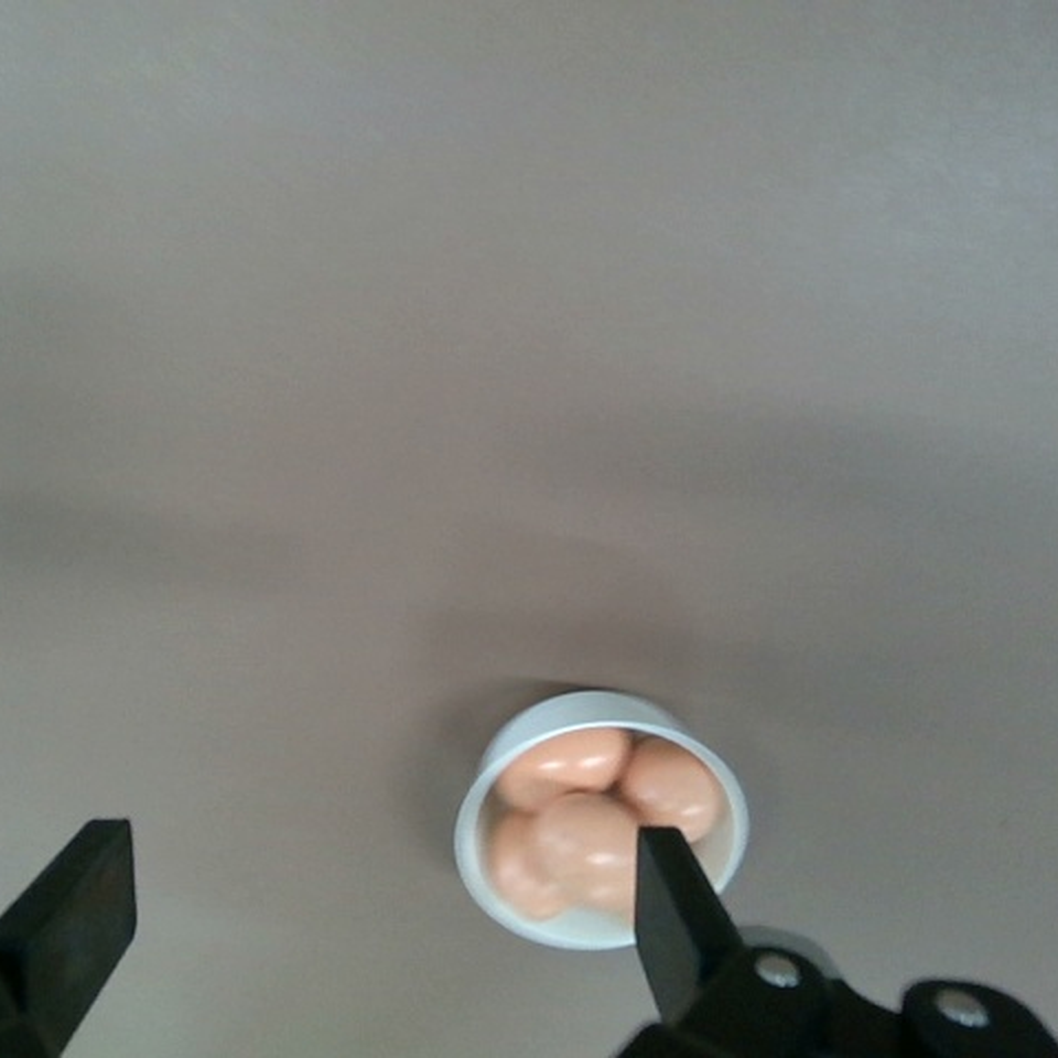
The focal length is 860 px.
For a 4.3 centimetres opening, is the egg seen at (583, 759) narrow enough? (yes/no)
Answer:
Yes
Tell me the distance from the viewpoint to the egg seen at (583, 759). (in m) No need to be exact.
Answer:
It's 0.35 metres away.
